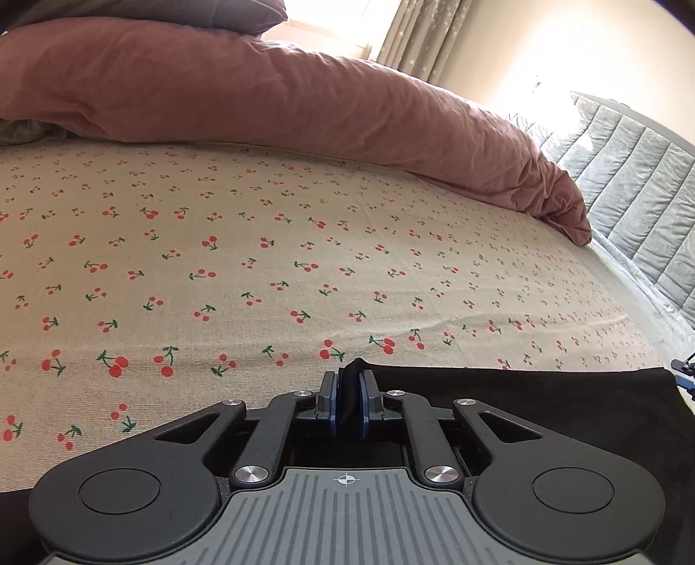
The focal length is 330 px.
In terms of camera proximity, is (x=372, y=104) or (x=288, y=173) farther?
(x=372, y=104)

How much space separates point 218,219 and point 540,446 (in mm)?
267

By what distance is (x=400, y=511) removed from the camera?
0.05m

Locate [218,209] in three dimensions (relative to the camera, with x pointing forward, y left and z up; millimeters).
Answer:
(263, 115, 80)

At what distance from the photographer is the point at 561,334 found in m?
0.31

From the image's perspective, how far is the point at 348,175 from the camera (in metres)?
0.45

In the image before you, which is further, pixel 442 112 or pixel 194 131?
pixel 442 112

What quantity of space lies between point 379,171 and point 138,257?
438mm

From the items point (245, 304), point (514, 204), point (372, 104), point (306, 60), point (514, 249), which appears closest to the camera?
point (245, 304)

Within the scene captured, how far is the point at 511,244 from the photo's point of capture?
0.50m

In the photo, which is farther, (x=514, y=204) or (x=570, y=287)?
(x=514, y=204)

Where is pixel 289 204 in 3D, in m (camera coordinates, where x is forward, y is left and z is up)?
(0.310, 0.058, 0.095)

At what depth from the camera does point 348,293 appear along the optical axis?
0.23 m

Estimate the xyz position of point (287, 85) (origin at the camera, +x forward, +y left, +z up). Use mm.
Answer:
(351, 80, 281)

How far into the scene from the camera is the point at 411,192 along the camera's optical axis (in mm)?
497

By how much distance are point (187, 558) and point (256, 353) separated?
13.6 cm

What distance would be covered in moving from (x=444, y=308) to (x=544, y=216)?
0.82 m

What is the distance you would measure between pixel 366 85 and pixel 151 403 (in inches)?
19.10

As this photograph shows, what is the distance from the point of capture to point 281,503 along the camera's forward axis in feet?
0.17

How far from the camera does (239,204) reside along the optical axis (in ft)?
0.93

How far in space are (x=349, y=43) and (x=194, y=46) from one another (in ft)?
7.08

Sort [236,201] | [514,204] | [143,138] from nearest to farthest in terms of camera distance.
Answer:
1. [236,201]
2. [143,138]
3. [514,204]

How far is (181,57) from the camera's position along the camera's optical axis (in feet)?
0.90
